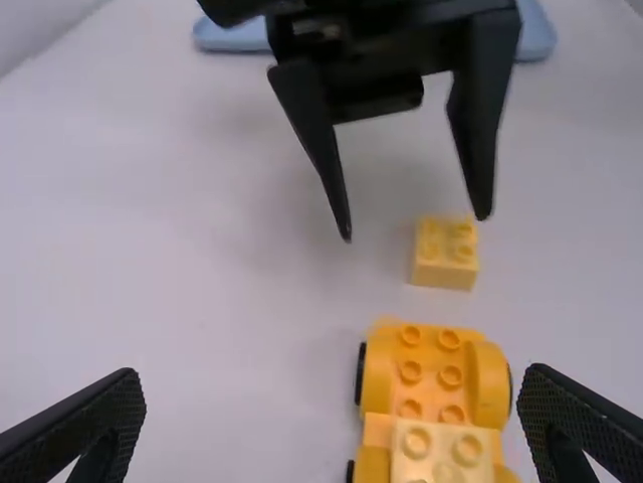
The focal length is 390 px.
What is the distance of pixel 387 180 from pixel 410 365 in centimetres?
14.6

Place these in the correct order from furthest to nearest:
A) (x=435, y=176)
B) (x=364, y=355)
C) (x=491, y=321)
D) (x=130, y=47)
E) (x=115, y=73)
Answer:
1. (x=130, y=47)
2. (x=115, y=73)
3. (x=435, y=176)
4. (x=491, y=321)
5. (x=364, y=355)

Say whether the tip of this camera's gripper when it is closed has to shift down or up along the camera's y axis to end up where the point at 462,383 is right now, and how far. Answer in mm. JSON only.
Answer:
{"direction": "down", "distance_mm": 22}

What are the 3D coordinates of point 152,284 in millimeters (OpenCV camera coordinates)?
(-101, 22, 222)

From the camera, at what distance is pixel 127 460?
0.09m

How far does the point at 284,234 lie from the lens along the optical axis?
0.797ft

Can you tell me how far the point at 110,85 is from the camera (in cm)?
37.5

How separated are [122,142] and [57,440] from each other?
0.30 metres

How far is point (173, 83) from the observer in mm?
374

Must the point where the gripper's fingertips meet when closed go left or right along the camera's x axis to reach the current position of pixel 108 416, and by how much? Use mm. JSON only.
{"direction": "left", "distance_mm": 46}

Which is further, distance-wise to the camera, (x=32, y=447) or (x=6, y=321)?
(x=6, y=321)

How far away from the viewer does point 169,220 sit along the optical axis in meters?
0.25

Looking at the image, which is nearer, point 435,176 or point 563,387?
point 563,387

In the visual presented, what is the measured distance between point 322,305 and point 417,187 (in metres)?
0.11

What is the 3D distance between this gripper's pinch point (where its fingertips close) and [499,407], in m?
0.09

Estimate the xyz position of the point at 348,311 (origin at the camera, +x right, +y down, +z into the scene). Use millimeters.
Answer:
(9, 35, 207)

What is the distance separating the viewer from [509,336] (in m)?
0.20

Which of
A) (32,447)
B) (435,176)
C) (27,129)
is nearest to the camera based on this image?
(32,447)

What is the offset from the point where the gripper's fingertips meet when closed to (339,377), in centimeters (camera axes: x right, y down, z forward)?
(0.4, 2.8, 8.9)

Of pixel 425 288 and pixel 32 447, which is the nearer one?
pixel 32 447

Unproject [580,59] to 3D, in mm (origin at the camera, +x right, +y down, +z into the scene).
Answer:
(246, -182, 382)

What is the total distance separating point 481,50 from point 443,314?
12.3 centimetres

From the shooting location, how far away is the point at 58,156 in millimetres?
303

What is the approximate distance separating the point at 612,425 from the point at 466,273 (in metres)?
0.14

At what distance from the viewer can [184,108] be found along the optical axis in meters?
0.34

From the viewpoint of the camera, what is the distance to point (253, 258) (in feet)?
0.76

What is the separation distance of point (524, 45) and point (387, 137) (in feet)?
0.64
